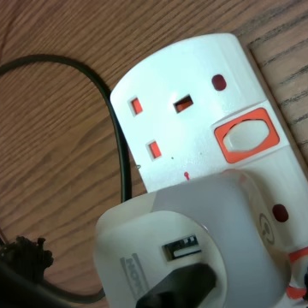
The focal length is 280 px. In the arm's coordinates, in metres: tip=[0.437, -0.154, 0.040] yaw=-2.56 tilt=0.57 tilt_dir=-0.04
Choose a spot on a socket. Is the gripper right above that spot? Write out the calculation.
Socket: at (189, 112)
Spot straight below the gripper: (177, 254)
Offset right in the image ≈ -0.008 m, ignoring height (the point only appears right of the landing spot because of the viewpoint)
Offset up in the image ≈ 0.050 m
Image right, in the arm's axes = (cos(yaw), sin(yaw)) = (cos(-2.56), sin(-2.56)) = (-0.836, -0.549)
Image up, in the arm's axes = (-sin(yaw), cos(yaw)) = (0.549, -0.836)
Move = offset right * image right + offset up * image up = -0.008 * (-0.836, -0.549) + 0.050 * (0.549, -0.836) = (0.034, -0.037) m
Goal = tip + move = (0.437, -0.154) + (0.034, -0.037) = (0.471, -0.191) m
Distance to move = sqrt(0.034^2 + (-0.037)^2) = 0.050 m
Lined up (within 0.02 m)? 0.050 >= 0.02, so no
